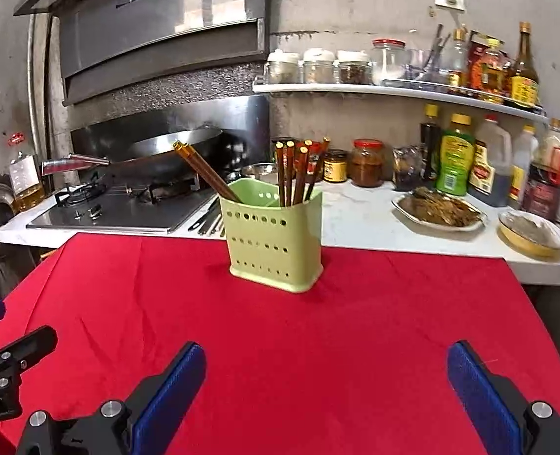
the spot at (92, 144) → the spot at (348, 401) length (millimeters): 1329
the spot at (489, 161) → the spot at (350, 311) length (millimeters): 645
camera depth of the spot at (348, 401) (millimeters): 267
